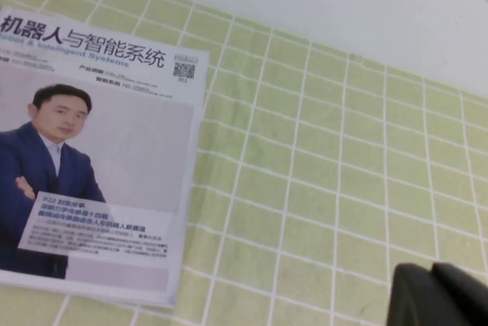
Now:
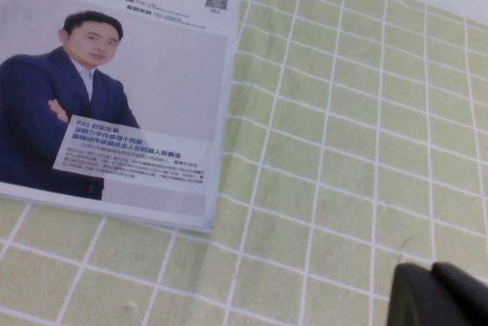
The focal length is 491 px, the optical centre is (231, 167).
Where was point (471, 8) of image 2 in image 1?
[428, 69]
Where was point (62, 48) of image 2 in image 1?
[30, 123]
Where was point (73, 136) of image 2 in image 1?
[39, 214]
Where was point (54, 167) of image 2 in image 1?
[20, 246]
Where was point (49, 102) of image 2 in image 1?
[17, 179]
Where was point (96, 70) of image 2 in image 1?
[64, 144]
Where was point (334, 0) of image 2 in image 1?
[297, 65]
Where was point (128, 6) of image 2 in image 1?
[97, 78]
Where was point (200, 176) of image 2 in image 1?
[164, 249]
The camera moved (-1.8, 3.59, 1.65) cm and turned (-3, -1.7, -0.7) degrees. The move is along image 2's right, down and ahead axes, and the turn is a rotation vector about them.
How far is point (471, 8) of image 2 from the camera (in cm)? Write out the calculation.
In image 1: (428, 69)
Lens distortion: small
With the camera's turn undone = (428, 69) rotated by (3, 1.7, 0.7) degrees = (449, 43)
Disparity in y = 43 - 8 = 35 px
Pixels from centre = 43 - 167 = -124 px
Depth = (focal length × move down - pixels from centre × move ahead) / disparity = (491 × 3.59 - (-124) × 1.65) / 35 = (1762.69 - (-204.6)) / 35 = 1967.29 / 35 = 56.2 cm
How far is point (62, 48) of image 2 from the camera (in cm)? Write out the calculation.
In image 1: (30, 123)
Lens distortion: small
With the camera's turn undone = (30, 123) rotated by (3, 1.7, 0.7) degrees = (46, 95)
Disparity in y = 95 - 48 = 47 px
Pixels from centre = 95 - 167 = -72 px
Depth = (focal length × move down - pixels from centre × move ahead) / disparity = (491 × 3.59 - (-72) × 1.65) / 47 = (1762.69 - (-118.8)) / 47 = 1881.49 / 47 = 40.0 cm
